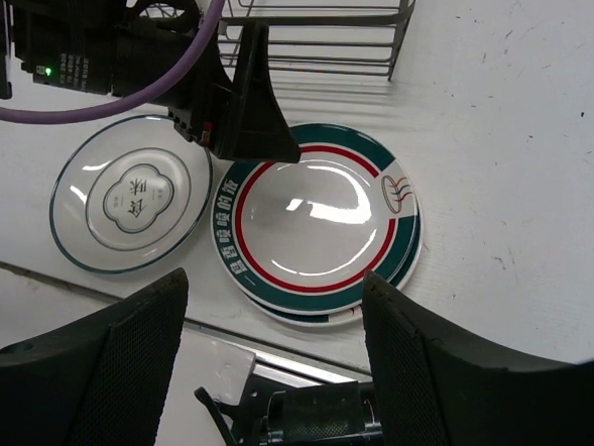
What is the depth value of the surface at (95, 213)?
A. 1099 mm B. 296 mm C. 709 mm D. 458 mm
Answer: D. 458 mm
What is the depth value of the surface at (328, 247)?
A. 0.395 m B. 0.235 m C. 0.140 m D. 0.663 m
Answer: A. 0.395 m
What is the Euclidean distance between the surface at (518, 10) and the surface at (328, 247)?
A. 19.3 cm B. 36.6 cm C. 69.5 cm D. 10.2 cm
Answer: B. 36.6 cm
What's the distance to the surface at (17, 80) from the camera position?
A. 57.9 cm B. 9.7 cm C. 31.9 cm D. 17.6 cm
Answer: A. 57.9 cm
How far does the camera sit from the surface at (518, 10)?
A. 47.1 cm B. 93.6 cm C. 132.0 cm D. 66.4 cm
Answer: A. 47.1 cm
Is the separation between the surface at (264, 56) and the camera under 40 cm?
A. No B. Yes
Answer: B. Yes
